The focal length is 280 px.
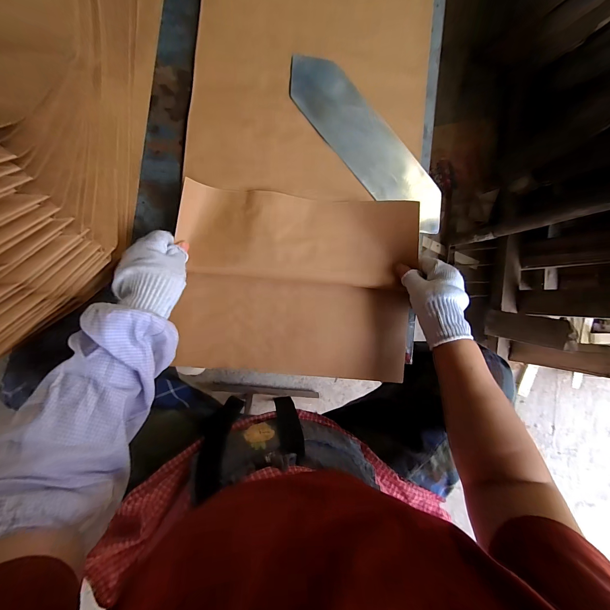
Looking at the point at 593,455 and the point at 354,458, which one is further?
the point at 593,455

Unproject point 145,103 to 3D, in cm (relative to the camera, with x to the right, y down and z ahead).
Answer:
(-23.1, -29.1, 41.0)

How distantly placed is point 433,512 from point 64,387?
0.50 m

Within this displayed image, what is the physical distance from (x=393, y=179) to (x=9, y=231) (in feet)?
1.58

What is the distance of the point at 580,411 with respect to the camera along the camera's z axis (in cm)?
103.6

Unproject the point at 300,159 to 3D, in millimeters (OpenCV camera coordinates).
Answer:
(-6, -221, 429)

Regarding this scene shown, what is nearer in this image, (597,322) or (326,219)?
(326,219)

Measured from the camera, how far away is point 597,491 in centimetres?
101.0

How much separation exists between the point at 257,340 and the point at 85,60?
16.90 inches

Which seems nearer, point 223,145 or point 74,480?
point 74,480

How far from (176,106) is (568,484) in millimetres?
1630

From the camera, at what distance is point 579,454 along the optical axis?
1034 millimetres

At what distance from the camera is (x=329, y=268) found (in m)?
0.42

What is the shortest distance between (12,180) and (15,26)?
9.18 inches

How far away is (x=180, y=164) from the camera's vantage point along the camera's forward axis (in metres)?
0.42

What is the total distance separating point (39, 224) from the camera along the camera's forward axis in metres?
0.28

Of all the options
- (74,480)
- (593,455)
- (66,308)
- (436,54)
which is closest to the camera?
(74,480)

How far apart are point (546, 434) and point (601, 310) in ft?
1.87

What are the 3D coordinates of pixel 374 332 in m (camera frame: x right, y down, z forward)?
(0.109, 0.044, 0.442)

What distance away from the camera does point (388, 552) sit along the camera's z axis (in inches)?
7.59

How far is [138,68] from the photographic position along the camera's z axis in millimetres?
407

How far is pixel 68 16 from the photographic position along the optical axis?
0.36 metres

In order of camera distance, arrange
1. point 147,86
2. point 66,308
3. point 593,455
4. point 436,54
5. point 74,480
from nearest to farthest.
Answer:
1. point 74,480
2. point 66,308
3. point 147,86
4. point 436,54
5. point 593,455
